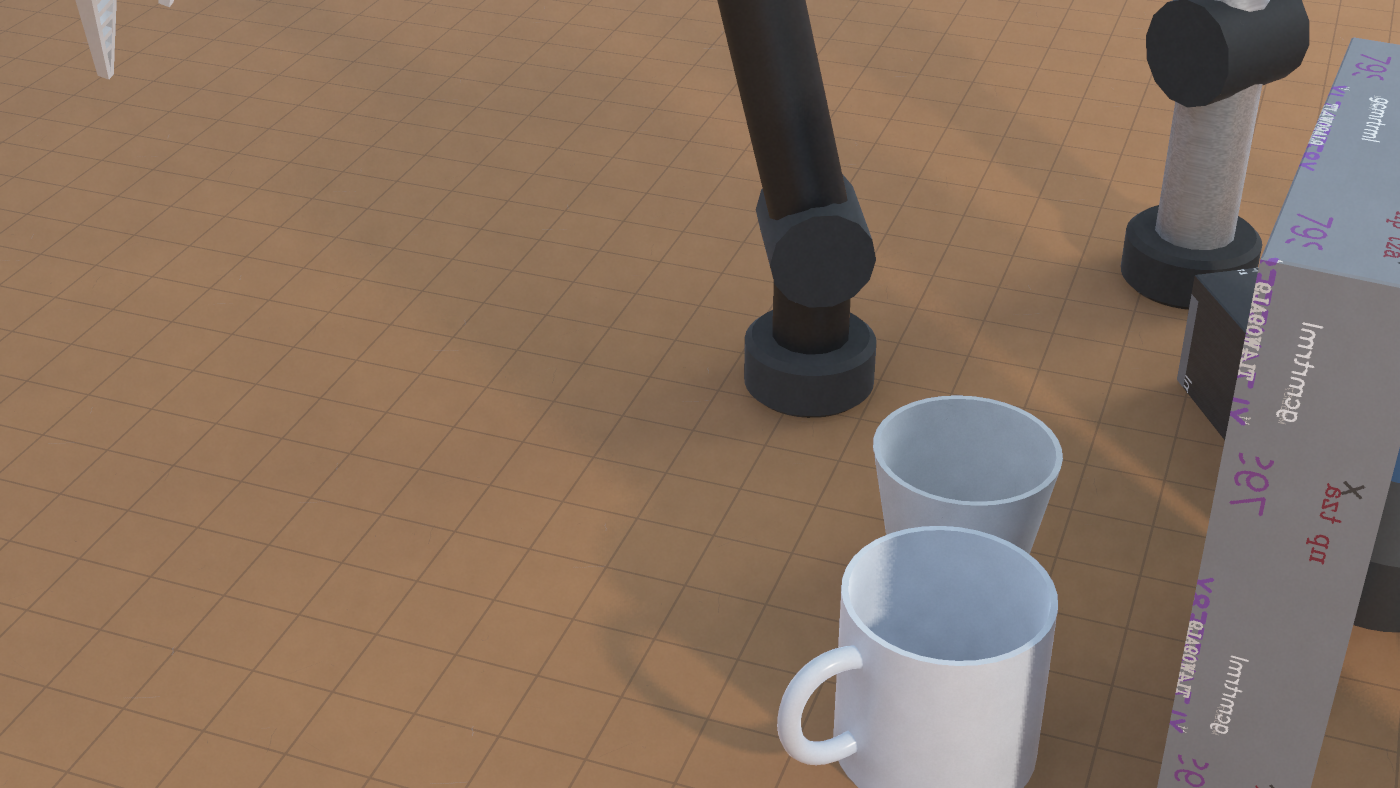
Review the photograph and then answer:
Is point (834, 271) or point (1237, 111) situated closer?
point (834, 271)

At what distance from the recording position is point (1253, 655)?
66.4cm

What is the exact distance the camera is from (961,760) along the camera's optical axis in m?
0.769

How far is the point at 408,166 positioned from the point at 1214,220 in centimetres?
55.2

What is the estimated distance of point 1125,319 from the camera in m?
1.124

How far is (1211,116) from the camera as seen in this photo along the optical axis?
1076 millimetres

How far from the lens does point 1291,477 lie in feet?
2.031

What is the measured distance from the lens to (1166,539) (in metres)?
0.946

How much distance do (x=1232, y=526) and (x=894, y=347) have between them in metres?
0.470

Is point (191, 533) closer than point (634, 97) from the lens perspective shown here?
Yes

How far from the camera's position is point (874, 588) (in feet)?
2.679

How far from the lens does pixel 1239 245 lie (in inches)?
44.47

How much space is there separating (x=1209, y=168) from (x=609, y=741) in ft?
1.722

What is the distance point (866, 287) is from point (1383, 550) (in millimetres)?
392

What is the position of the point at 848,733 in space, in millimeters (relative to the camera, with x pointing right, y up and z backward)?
(64, -147, -793)

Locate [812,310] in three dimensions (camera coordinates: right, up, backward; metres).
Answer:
(0.062, 0.046, -1.011)

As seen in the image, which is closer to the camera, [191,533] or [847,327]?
[191,533]
